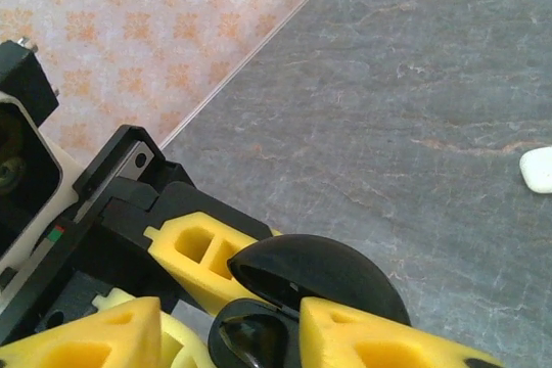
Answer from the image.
The case at (x=329, y=277) is where the white earbud needs to go. Does it have to move closer to the camera or farther from the camera? -> closer
which way does the white earbud move in the image to get to the case at (x=329, y=277), up or down? -> down
Imagine someone sliding the white earbud over to the case at (x=329, y=277). Right or left, in the image? -> left
